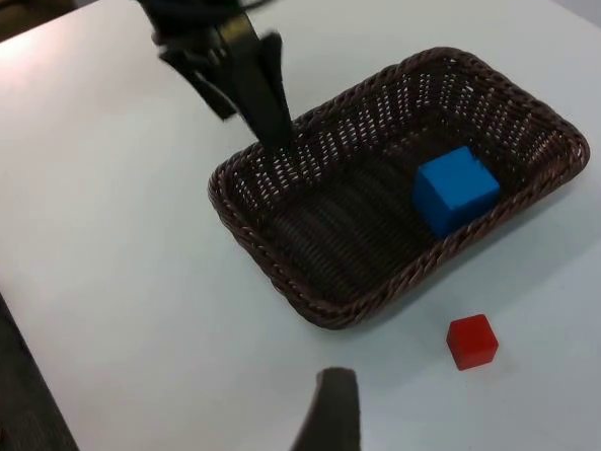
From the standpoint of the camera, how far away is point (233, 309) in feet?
1.723

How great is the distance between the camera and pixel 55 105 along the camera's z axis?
0.691 m

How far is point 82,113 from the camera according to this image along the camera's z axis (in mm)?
682

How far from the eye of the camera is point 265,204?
56.9cm

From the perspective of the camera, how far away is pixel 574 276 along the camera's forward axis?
1.729ft

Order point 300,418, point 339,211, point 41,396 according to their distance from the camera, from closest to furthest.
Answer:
1. point 300,418
2. point 339,211
3. point 41,396

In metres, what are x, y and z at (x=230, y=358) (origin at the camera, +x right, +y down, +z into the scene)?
(-0.057, 0.108, 0.499)

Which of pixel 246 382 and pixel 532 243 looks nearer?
pixel 246 382

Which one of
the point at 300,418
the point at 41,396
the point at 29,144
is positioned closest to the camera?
the point at 300,418

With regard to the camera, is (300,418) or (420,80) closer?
(300,418)

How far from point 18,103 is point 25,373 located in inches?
31.99

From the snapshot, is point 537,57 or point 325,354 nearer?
point 325,354

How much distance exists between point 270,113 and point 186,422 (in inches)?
9.51

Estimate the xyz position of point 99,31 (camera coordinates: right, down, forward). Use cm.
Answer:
(-24.3, -23.5, 76.5)

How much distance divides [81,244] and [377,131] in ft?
0.987

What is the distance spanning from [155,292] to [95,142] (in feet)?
0.669

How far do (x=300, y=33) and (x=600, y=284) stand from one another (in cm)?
43.4

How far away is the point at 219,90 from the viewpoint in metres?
0.393

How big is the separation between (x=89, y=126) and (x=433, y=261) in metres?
0.406

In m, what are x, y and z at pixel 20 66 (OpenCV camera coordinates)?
(-0.325, -0.185, 0.734)

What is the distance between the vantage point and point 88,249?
0.571 metres

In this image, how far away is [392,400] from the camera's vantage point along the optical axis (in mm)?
470

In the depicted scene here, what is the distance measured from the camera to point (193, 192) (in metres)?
0.606
